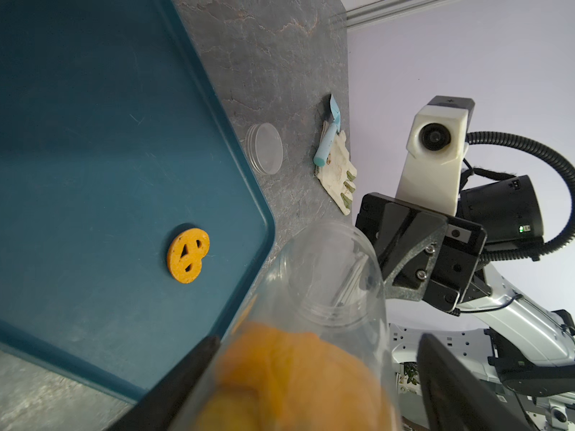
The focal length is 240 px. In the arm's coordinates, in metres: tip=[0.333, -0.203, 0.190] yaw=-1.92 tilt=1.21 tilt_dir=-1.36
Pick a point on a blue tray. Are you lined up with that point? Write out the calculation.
Blue tray: pixel (106, 160)
Spot straight below the gripper: (91, 299)
Gap right in the image ≈ 0.003 m
Gap up in the image ≈ 0.088 m
Image right, in the arm's axes = (cos(yaw), sin(yaw)) = (cos(-1.92), sin(-1.92)) = (-0.342, -0.940)
Image up, in the arm's axes = (-sin(yaw), cos(yaw)) = (0.940, -0.342)
Move = gap right × image right + gap up × image up = 0.003 × (-0.342, -0.940) + 0.088 × (0.940, -0.342) = (0.082, -0.033) m
Target = tip + move = (0.333, -0.203) + (0.082, -0.033) = (0.415, -0.236) m
Distance to move = √(0.082² + (-0.033)²) = 0.088 m
Lined up (within 0.02 m)? 0.088 ≥ 0.02, so no
